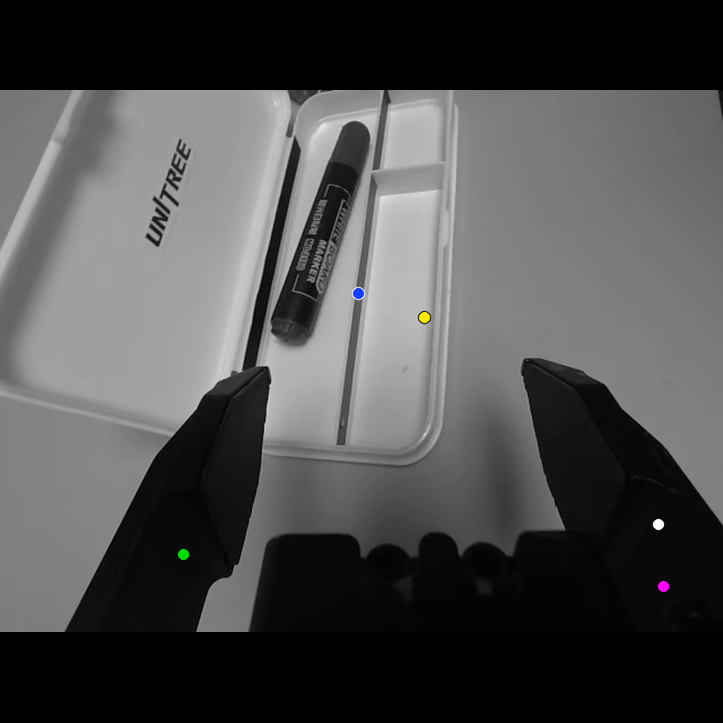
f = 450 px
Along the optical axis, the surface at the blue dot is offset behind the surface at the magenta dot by 131 millimetres.
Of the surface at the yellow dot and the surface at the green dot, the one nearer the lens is the surface at the green dot.
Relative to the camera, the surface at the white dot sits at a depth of 74 millimetres.
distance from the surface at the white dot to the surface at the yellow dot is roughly 129 millimetres
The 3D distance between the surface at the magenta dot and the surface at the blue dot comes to 156 millimetres.
